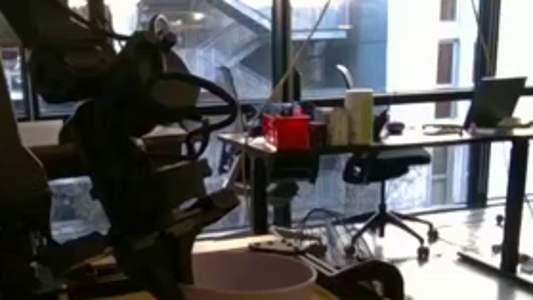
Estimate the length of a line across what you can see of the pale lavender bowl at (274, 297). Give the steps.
Physical size ≈ 11.1 cm
Opposite edges: (184, 292), (312, 292)
Size in the image = 312 - 184 = 128 px
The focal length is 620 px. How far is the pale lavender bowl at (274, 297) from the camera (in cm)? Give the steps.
Distance = focal length · physical size / size in the image = 620 · 11.1 / 128 = 53.8 cm
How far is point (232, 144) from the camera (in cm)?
286.8
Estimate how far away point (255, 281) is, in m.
0.622
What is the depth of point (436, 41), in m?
3.835
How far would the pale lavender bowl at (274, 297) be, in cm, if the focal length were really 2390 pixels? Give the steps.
Distance = focal length · physical size / size in the image = 2390 · 11.1 / 128 = 207.3 cm
